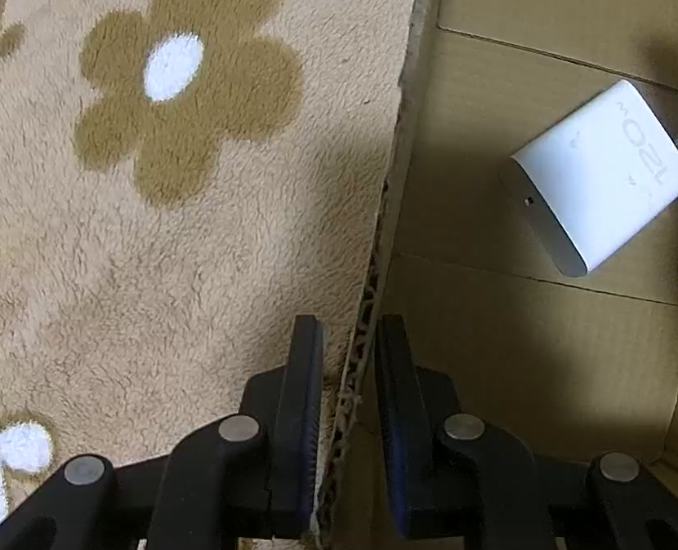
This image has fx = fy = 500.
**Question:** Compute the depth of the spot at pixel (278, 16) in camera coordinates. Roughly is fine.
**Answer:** Approximately 20 centimeters.

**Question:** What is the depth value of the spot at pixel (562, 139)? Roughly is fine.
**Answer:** Approximately 16 centimeters.

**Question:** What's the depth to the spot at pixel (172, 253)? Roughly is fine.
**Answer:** Approximately 19 centimeters.

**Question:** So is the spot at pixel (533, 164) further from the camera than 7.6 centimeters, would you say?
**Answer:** Yes.

